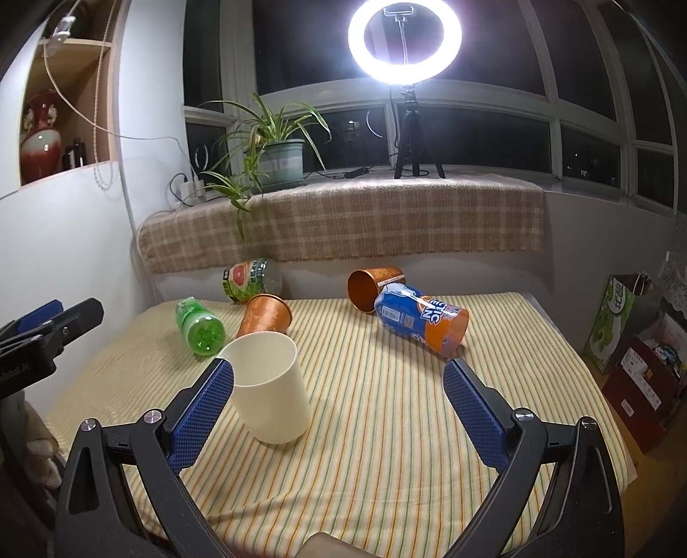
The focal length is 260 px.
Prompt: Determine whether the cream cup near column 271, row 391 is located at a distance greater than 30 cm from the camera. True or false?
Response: false

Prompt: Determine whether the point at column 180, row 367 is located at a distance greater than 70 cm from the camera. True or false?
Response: false

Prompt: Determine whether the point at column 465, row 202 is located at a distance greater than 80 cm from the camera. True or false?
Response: false

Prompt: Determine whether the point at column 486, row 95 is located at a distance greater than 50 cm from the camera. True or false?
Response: true

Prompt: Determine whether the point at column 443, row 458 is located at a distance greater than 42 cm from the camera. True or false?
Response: false

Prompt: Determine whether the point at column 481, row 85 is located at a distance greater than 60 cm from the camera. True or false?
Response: true

